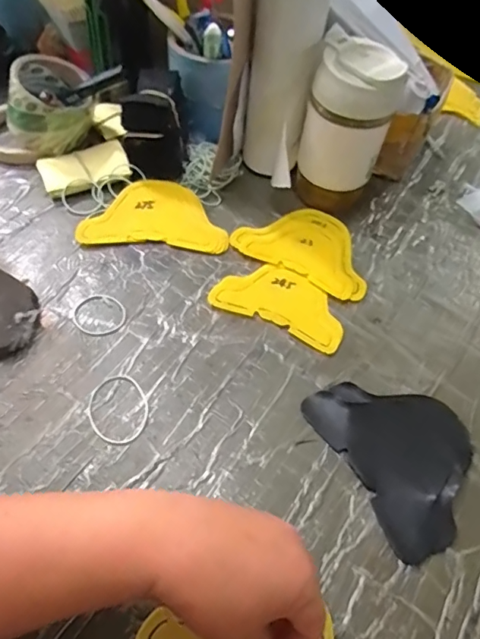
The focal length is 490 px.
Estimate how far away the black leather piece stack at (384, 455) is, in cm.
39.8
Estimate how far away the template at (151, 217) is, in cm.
52.2
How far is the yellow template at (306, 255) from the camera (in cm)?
51.9
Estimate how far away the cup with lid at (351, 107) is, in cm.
50.0
